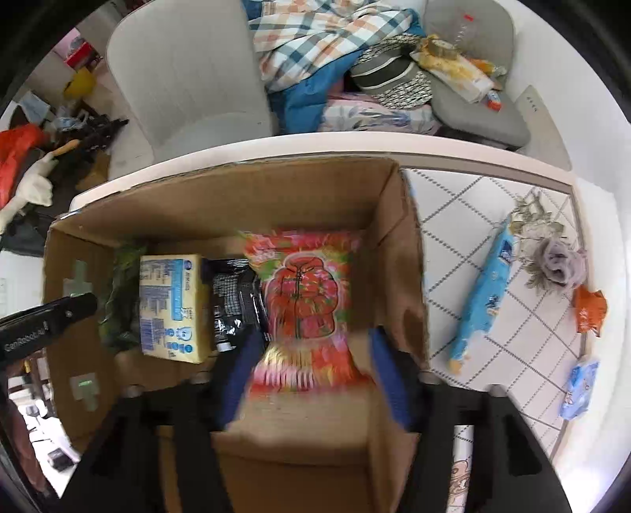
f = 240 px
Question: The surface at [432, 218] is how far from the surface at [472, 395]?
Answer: 7.5 in

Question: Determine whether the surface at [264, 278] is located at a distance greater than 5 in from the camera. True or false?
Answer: true

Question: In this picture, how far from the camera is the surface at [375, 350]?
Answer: 4.1 in

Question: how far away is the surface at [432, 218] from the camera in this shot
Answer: 8.6 in

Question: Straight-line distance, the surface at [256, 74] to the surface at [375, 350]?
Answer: 24.1 in

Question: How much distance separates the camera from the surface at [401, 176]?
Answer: 4.3 in

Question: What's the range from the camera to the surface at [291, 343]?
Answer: 6.7 in

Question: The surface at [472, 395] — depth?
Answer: 2.5 in

